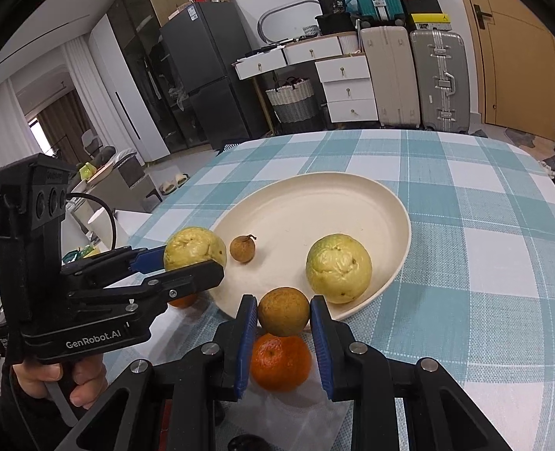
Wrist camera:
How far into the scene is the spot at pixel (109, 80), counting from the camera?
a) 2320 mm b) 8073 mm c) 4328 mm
a) 2320 mm
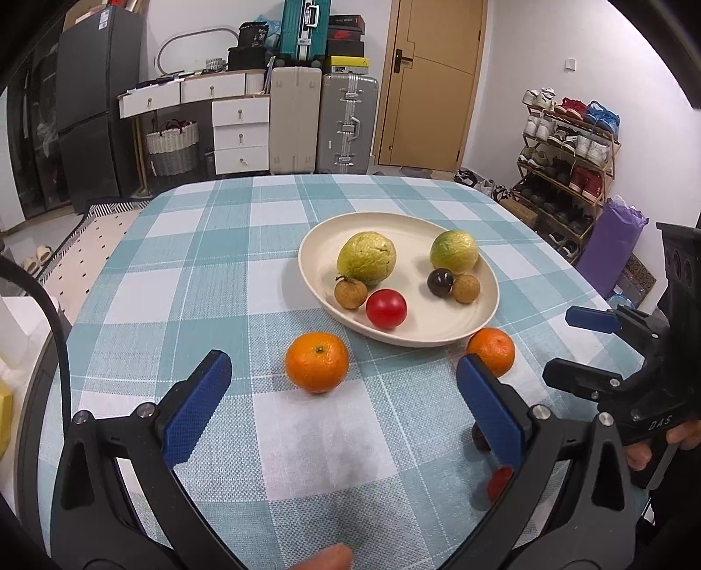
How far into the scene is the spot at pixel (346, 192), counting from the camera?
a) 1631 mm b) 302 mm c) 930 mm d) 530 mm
d) 530 mm
